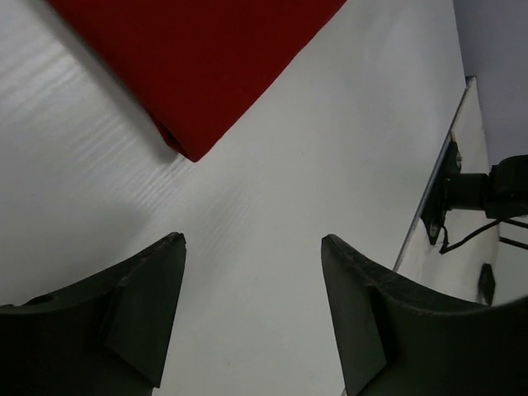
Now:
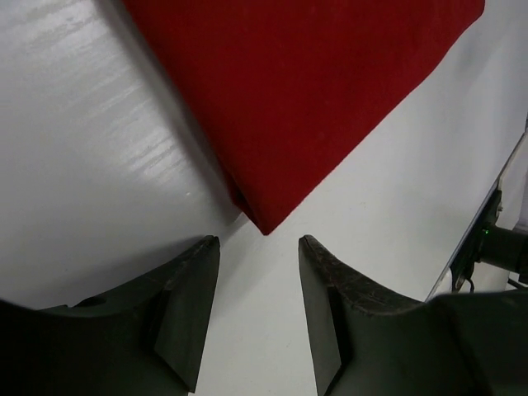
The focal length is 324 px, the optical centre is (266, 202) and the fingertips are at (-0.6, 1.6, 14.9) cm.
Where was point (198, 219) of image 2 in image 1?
[138, 164]
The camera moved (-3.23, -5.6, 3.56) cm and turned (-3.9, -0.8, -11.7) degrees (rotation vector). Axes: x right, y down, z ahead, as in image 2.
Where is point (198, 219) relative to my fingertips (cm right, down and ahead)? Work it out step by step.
Same point in image 1: (138, 164)
Lens distortion: small
With the camera's turn undone = (138, 164) rotated by (3.9, 0.8, 11.7) degrees = (154, 117)
Shift in y = 117 − 219 = -102 px
Pixels from centre = 117 − 202 = -85 px
Depth = (focal length × move down − pixels from centre × move ahead) ÷ shift = (324 × (-5.6) − (-85) × 3.56) ÷ (-102) = (-1814.4 − (-302.6)) ÷ (-102) = -1511.8 ÷ (-102) = 14.8 cm
Right of the camera = (x − centre x) × depth ÷ focal length = (198 − 266) × 14.8 ÷ 324 = -3.1 cm
Down from the camera = (y − centre y) × depth ÷ focal length = (219 − 202) × 14.8 ÷ 324 = 0.8 cm
From the fingertips = (right, down, depth) − fingertips = (-3.1, 0.8, 14.8) − (-0.6, 1.6, 14.9) = (-2.5, -0.8, -0.1) cm
Between the fingers? maybe
